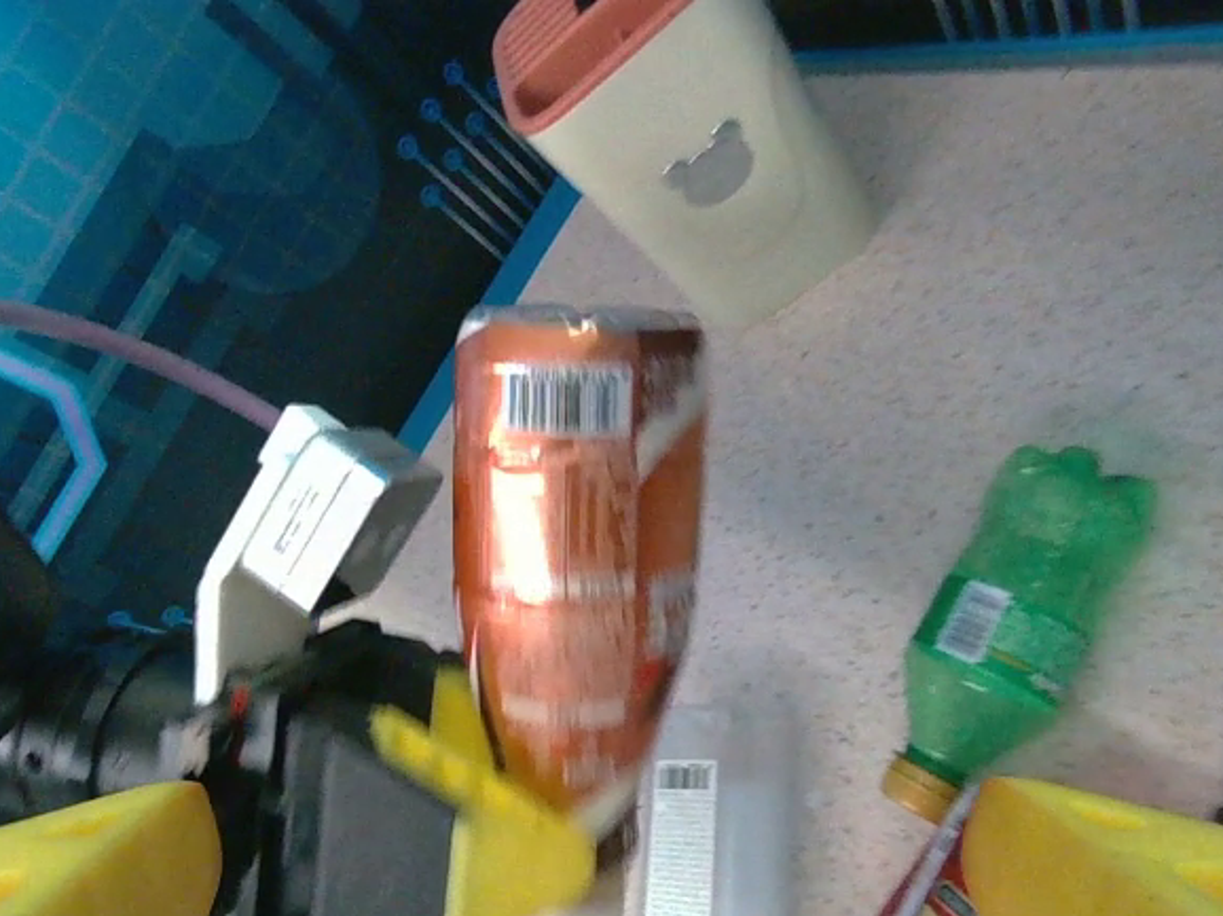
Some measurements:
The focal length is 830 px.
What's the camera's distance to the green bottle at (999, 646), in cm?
Looks like 31.3 centimetres.
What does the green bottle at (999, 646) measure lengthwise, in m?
0.159 metres end to end.
